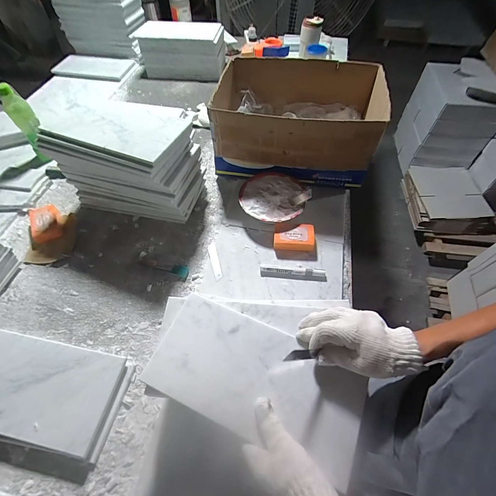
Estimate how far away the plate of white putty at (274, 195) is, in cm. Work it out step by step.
Edge pixels: (238, 197), (311, 197)
Real span ≈ 18.5 cm
Span in the image = 311 - 238 = 73 px
Focal length ≈ 280 px
Distance from the camera = focal length * real span / span in the image = 280 * 18.5 / 73 = 71.0 cm
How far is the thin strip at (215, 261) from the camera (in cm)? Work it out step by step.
Edge pixels: (210, 243), (219, 280)
Real span ≈ 8.9 cm
Span in the image = sqrt((219 - 210)^2 + (280 - 243)^2) = 38 px
Distance from the camera = focal length * real span / span in the image = 280 * 8.9 / 38 = 65.6 cm
